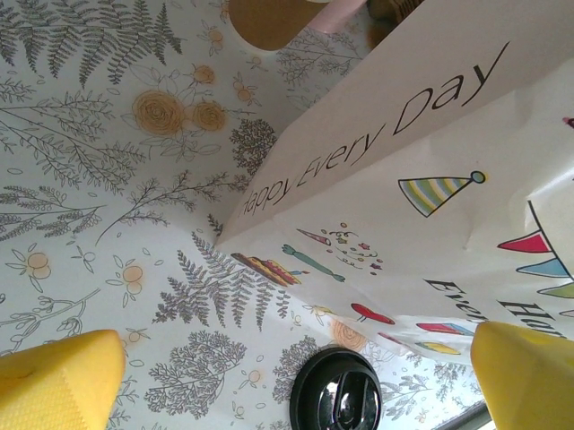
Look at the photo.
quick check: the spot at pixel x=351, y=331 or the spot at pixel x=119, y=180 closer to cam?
the spot at pixel x=119, y=180

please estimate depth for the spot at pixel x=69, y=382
roughly 7.4 centimetres

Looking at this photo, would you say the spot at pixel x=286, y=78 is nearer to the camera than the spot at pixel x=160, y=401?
nope

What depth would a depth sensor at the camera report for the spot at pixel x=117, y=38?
roughly 28.0 centimetres

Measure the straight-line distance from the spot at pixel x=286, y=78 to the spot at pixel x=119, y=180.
roughly 19.0 centimetres

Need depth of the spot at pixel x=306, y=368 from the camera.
roughly 28.9 centimetres

